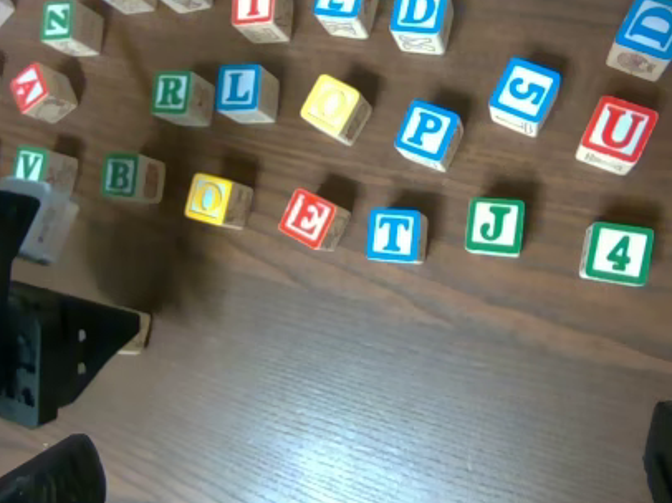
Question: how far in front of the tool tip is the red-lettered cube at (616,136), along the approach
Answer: 21.4 centimetres.

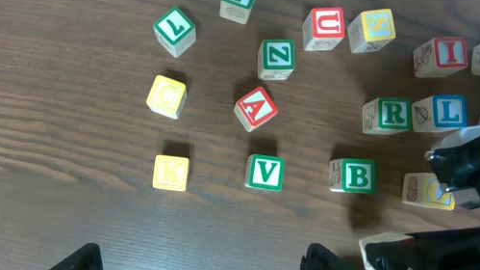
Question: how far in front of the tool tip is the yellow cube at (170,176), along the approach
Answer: 17.4 centimetres.

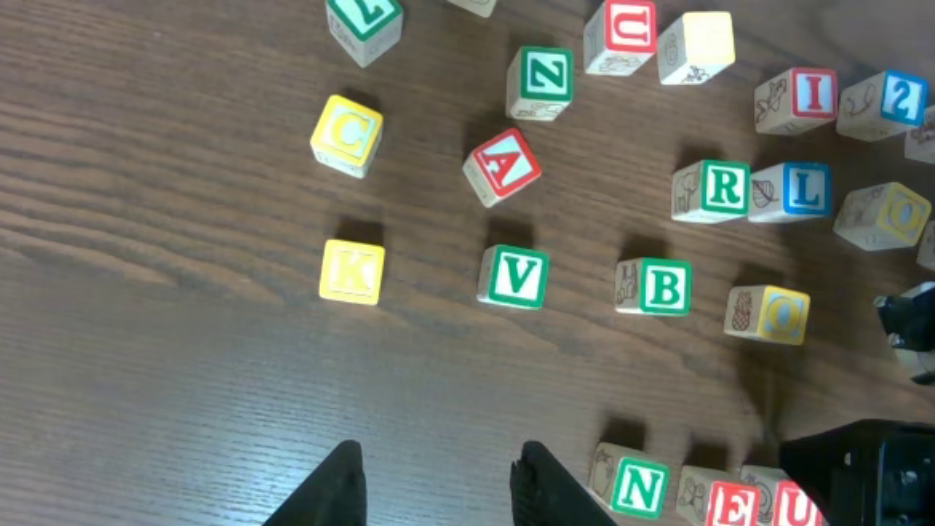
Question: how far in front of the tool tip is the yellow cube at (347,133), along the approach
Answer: 20.3 centimetres.

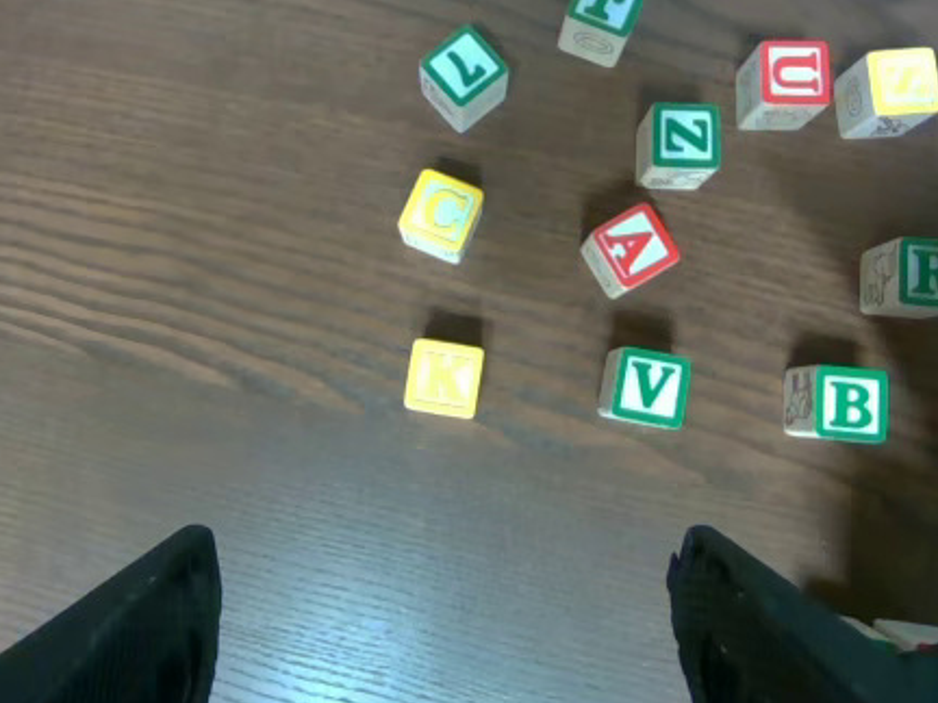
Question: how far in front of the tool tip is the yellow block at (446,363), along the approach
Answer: 19.0 centimetres.

